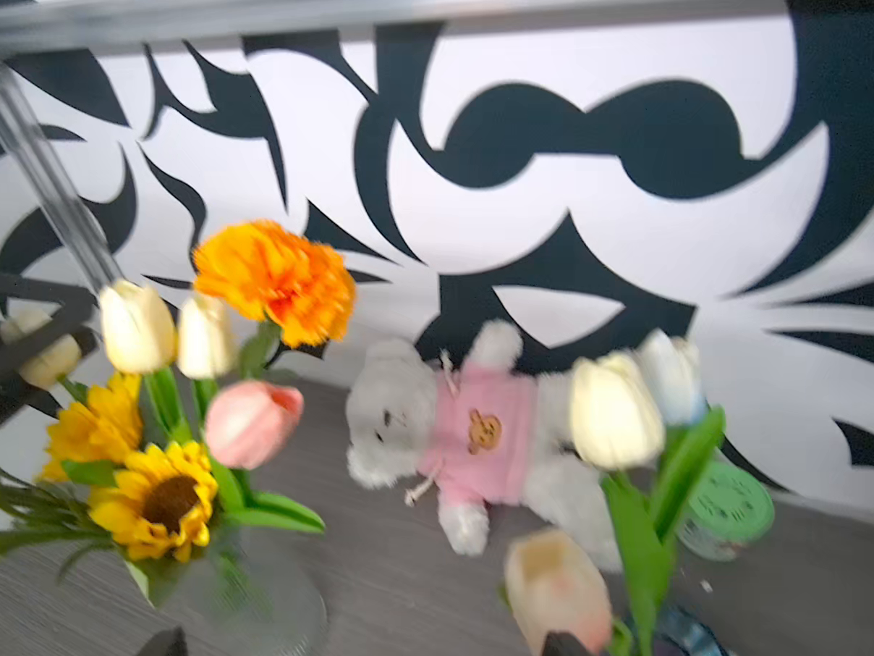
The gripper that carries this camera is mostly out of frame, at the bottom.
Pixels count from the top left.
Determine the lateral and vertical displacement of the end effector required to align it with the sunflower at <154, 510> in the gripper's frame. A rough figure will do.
Left by 0.13m, down by 0.09m
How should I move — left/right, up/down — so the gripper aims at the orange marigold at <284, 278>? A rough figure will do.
Left by 0.05m, up by 0.03m
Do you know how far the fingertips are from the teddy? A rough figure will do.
About 0.38m
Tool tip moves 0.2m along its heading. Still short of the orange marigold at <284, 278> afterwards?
No
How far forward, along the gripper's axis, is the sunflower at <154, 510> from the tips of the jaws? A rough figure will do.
About 0.14m
